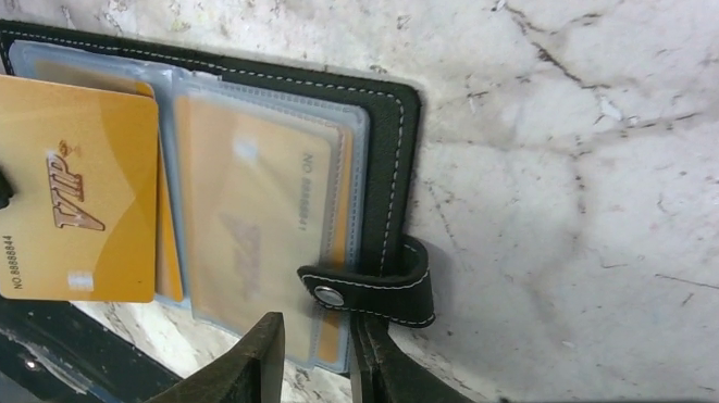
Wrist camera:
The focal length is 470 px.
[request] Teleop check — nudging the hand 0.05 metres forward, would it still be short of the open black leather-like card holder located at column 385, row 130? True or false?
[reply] false
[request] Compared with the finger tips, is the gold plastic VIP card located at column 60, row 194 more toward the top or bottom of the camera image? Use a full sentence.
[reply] The gold plastic VIP card located at column 60, row 194 is nearer the top of the camera image than the finger tips.
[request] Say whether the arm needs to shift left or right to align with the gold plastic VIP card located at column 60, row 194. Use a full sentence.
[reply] In this image, the gold plastic VIP card located at column 60, row 194 sits on the gripper's left.
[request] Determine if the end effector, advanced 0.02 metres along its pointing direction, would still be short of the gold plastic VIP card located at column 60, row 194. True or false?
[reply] true
